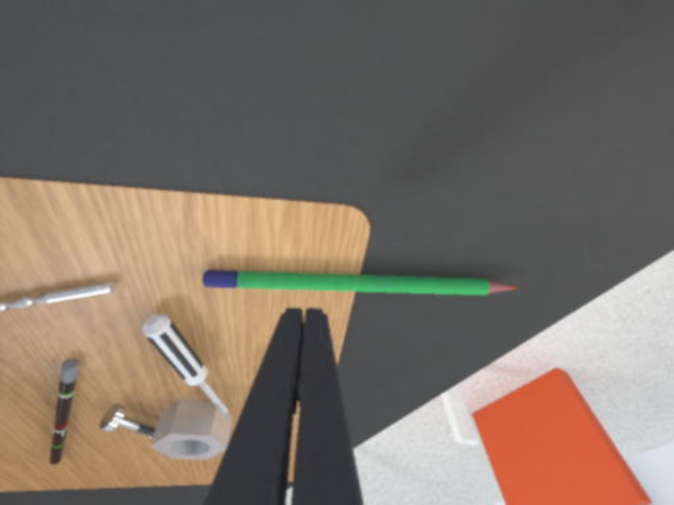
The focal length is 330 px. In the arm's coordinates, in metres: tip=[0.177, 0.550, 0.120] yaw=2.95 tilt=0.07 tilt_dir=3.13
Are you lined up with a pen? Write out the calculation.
Pen: pixel (349, 283)
Spot straight below the gripper: (305, 257)
Error right in the image ~ 0.018 m
Error up in the image ~ -0.009 m
Image right, in the arm's axes = (cos(yaw), sin(yaw)) = (cos(2.95), sin(2.95)) = (-0.982, 0.190)
Image up, in the arm's axes = (-sin(yaw), cos(yaw)) = (-0.190, -0.982)
Move = error right * image right + error up * image up = 0.018 * (-0.982, 0.190) + (-0.009) * (-0.190, -0.982) = (-0.016, 0.012) m
Goal = tip + move = (0.177, 0.550) + (-0.016, 0.012) = (0.161, 0.562) m
Length of the move = sqrt((-0.016)**2 + 0.012**2) = 0.02000 m
Lined up (within 0.02 m)? 0.02000 >= 0.02, so no
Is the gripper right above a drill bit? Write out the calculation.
Drill bit: pixel (61, 295)
Spot straight below the gripper: (305, 257)
Error right in the image ~ -0.101 m
Error up in the image ~ -0.011 m
Image right, in the arm's axes = (cos(yaw), sin(yaw)) = (cos(2.95), sin(2.95)) = (-0.982, 0.190)
Image up, in the arm's axes = (-sin(yaw), cos(yaw)) = (-0.190, -0.982)
Move = error right * image right + error up * image up = -0.101 * (-0.982, 0.190) + (-0.011) * (-0.190, -0.982) = (0.101, -0.008) m
Goal = tip + move = (0.177, 0.550) + (0.101, -0.008) = (0.278, 0.542) m
Length of the move = sqrt(0.101**2 + (-0.008)**2) = 0.101 m
Lined up (within 0.02 m)? 0.101 >= 0.02, so no
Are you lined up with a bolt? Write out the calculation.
Bolt: pixel (120, 420)
Spot straight below the gripper: (305, 257)
Error right in the image ~ -0.115 m
Error up in the image ~ -0.113 m
Image right, in the arm's axes = (cos(yaw), sin(yaw)) = (cos(2.95), sin(2.95)) = (-0.982, 0.190)
Image up, in the arm's axes = (-sin(yaw), cos(yaw)) = (-0.190, -0.982)
Move = error right * image right + error up * image up = -0.115 * (-0.982, 0.190) + (-0.113) * (-0.190, -0.982) = (0.134, 0.089) m
Goal = tip + move = (0.177, 0.550) + (0.134, 0.089) = (0.311, 0.639) m
Length of the move = sqrt(0.134**2 + 0.089**2) = 0.161 m
Lined up (within 0.02 m)? 0.161 >= 0.02, so no
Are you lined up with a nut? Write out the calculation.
Nut: pixel (194, 426)
Spot straight below the gripper: (305, 257)
Error right in the image ~ -0.071 m
Error up in the image ~ -0.114 m
Image right, in the arm's axes = (cos(yaw), sin(yaw)) = (cos(2.95), sin(2.95)) = (-0.982, 0.190)
Image up, in the arm's axes = (-sin(yaw), cos(yaw)) = (-0.190, -0.982)
Move = error right * image right + error up * image up = -0.071 * (-0.982, 0.190) + (-0.114) * (-0.190, -0.982) = (0.091, 0.098) m
Goal = tip + move = (0.177, 0.550) + (0.091, 0.098) = (0.268, 0.648) m
Length of the move = sqrt(0.091**2 + 0.098**2) = 0.134 m
Lined up (within 0.02 m)? 0.134 >= 0.02, so no
